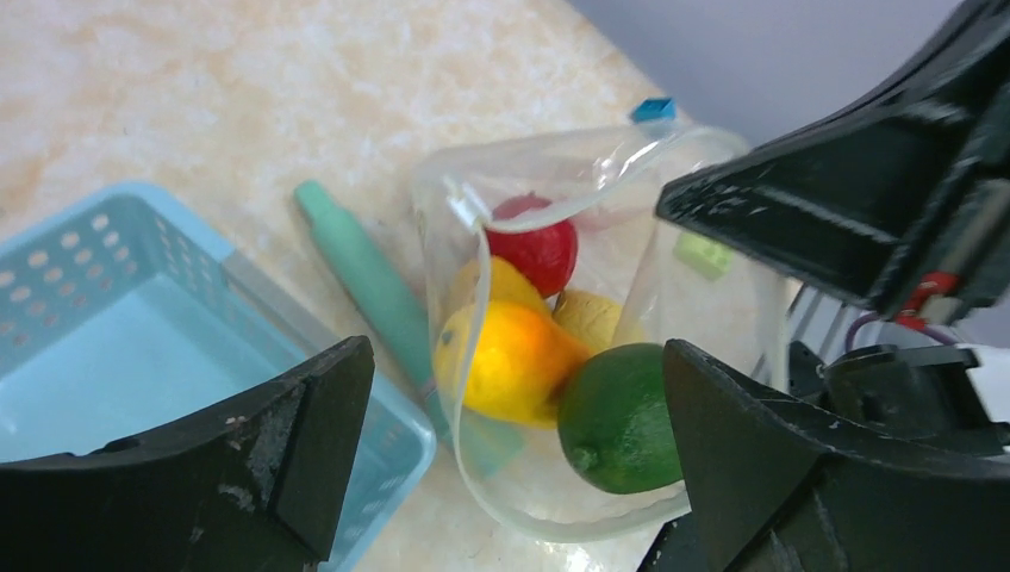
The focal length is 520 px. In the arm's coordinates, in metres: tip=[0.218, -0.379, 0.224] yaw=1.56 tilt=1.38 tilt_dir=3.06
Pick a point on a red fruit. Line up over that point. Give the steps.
Red fruit: pixel (541, 250)
Spot straight below the gripper: (426, 439)
Offset right in the picture ≈ 0.069 m
Offset up in the picture ≈ 0.132 m
Picture right, in the arm's axes = (cos(yaw), sin(yaw)) = (cos(1.56), sin(1.56)) = (0.011, 1.000)
Picture up, in the arm's axes = (-sin(yaw), cos(yaw)) = (-1.000, 0.011)
Move = offset right × picture right + offset up × picture up = 0.069 × (0.011, 1.000) + 0.132 × (-1.000, 0.011) = (-0.131, 0.070) m
New position = tip + move = (0.218, -0.379) + (-0.131, 0.070) = (0.087, -0.309) m
Distance to move = √((-0.131)² + 0.070²) = 0.149 m
Lined up already (within 0.02 m)? 0.149 ≥ 0.02, so no
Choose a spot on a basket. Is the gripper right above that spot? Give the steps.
Basket: pixel (138, 304)
Spot straight below the gripper: (426, 439)
Offset right in the picture ≈ -0.166 m
Offset up in the picture ≈ 0.081 m
Picture right, in the arm's axes = (cos(yaw), sin(yaw)) = (cos(1.56), sin(1.56)) = (0.011, 1.000)
Picture up, in the arm's axes = (-sin(yaw), cos(yaw)) = (-1.000, 0.011)
Move = offset right × picture right + offset up × picture up = -0.166 × (0.011, 1.000) + 0.081 × (-1.000, 0.011) = (-0.083, -0.165) m
New position = tip + move = (0.218, -0.379) + (-0.083, -0.165) = (0.135, -0.544) m
Distance to move = √((-0.083)² + (-0.165)²) = 0.185 m
Lined up (within 0.02 m)? 0.185 ≥ 0.02, so no
